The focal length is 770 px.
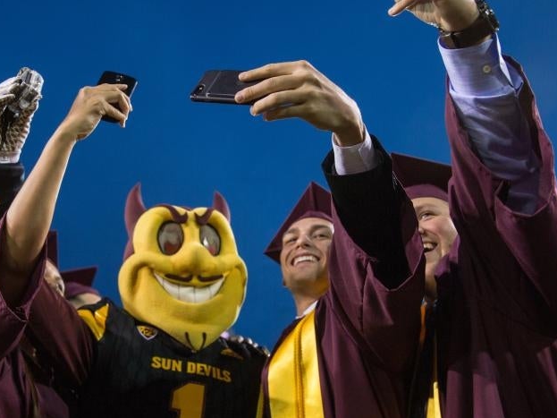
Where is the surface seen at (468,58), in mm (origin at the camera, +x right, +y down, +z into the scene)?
(494, -392, 2017)

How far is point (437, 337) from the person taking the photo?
7.60 ft

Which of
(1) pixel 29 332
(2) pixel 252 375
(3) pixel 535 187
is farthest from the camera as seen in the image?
(2) pixel 252 375

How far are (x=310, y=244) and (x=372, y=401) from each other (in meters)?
1.15

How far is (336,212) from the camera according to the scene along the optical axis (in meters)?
2.23

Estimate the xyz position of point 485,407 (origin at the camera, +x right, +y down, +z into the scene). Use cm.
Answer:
(53, 51, 201)

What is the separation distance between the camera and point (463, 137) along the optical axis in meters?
2.07

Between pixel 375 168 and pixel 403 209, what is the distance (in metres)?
0.16

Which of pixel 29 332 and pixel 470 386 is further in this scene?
pixel 29 332

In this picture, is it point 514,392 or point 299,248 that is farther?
point 299,248

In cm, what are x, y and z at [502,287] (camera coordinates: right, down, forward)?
(60, 21, 209)

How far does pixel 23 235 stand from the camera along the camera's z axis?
7.81 feet

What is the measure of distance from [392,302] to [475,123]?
0.53 m

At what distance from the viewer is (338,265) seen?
7.60 ft

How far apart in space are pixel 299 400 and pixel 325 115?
3.62ft

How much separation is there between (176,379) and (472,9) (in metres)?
1.87

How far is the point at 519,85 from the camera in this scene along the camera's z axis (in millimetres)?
2026

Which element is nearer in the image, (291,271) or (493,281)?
(493,281)

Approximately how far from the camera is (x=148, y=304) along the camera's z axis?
3.23 meters

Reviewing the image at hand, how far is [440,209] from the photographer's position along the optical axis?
295 cm

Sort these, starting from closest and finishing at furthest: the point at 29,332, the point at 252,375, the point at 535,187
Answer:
the point at 535,187 → the point at 29,332 → the point at 252,375

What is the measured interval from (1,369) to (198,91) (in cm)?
145

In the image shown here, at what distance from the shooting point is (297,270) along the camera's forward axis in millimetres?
3342
